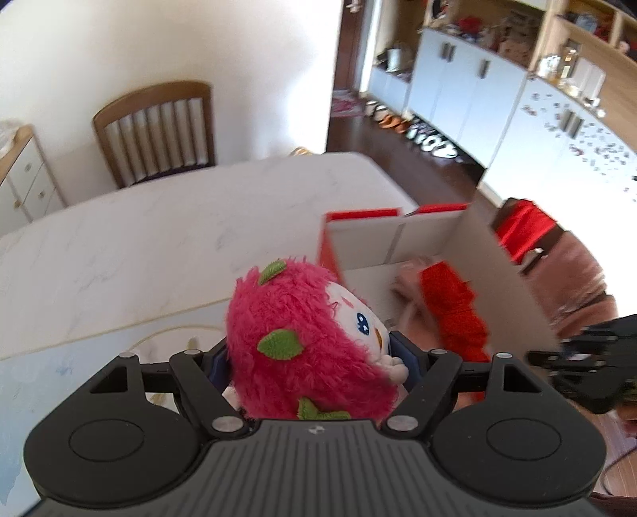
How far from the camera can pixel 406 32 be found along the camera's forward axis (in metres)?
2.120

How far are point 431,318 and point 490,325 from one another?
114 mm

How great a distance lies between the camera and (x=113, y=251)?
15.18 inches

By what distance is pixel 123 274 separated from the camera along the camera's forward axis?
0.364m

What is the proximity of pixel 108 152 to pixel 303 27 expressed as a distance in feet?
2.857

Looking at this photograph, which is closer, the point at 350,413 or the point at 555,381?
the point at 350,413

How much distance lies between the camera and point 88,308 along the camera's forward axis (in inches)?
12.70

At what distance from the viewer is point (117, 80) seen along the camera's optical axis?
739mm

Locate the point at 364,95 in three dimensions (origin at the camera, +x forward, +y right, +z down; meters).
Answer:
(2.716, 0.501, -1.752)

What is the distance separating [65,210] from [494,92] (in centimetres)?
221.0

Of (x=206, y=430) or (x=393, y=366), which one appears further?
(x=393, y=366)

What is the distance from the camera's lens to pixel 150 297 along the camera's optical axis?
1.143 ft

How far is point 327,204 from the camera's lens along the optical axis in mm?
487

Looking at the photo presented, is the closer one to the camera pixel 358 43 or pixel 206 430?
pixel 206 430

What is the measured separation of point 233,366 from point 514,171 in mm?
2070

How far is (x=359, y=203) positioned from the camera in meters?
0.498

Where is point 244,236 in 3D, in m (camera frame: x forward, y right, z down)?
(0.428, -0.104, -0.040)

